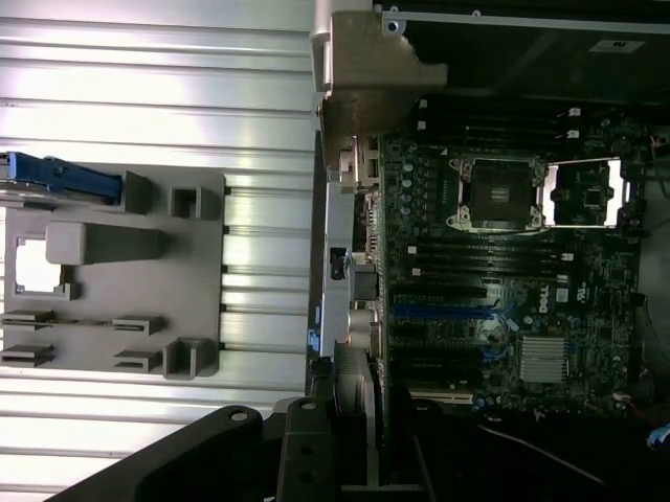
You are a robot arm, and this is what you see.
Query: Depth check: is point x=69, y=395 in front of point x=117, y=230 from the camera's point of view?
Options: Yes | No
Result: No
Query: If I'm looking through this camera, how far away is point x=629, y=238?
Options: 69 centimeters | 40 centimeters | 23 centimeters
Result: 40 centimeters
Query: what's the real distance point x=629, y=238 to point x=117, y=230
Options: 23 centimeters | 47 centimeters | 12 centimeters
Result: 47 centimeters
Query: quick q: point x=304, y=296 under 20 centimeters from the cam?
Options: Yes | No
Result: No
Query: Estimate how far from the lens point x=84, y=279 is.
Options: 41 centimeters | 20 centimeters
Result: 41 centimeters
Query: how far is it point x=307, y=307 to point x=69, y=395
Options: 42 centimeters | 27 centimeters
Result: 27 centimeters
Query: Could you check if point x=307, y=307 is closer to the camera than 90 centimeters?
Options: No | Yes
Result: Yes
